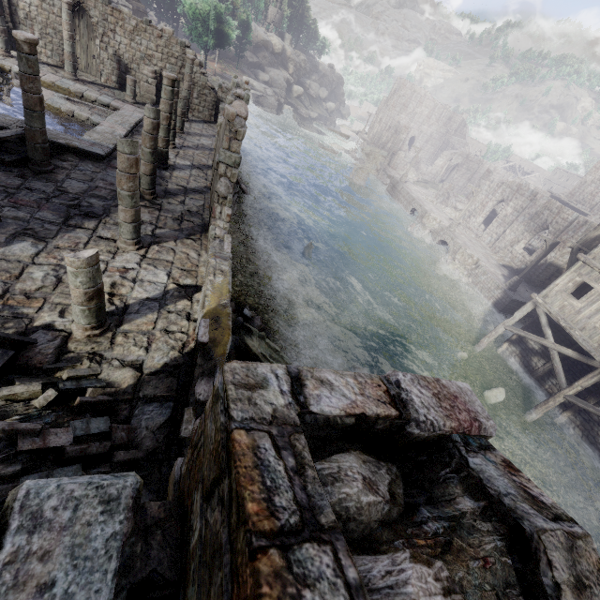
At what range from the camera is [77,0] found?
19250 mm

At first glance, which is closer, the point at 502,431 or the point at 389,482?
the point at 389,482

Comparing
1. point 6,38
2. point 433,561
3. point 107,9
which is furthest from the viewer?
point 107,9

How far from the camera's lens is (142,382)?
665 cm

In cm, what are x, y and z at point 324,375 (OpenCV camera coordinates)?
(11, 34, 137)

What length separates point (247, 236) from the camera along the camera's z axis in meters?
18.3

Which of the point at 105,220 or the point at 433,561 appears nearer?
the point at 433,561

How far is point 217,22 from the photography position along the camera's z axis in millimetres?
49812

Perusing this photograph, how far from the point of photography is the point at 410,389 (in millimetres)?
1441

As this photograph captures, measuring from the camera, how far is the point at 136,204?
29.1 feet

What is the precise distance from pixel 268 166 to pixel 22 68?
24582mm

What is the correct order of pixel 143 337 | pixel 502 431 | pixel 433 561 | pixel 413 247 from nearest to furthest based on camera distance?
pixel 433 561 → pixel 143 337 → pixel 502 431 → pixel 413 247

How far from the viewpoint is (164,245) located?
10461mm

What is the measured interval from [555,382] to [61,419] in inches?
884

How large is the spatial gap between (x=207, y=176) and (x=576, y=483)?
23080mm

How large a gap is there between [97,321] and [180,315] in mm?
2014

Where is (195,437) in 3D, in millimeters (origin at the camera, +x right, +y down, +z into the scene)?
(-548, 720, 1572)

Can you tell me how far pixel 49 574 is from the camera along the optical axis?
110 cm

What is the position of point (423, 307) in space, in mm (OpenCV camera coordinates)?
(8822, 570, 21469)

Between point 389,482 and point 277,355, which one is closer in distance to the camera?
point 389,482

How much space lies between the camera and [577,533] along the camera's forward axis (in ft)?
3.59

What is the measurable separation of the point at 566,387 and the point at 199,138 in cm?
2606

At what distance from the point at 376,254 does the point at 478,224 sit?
18553mm
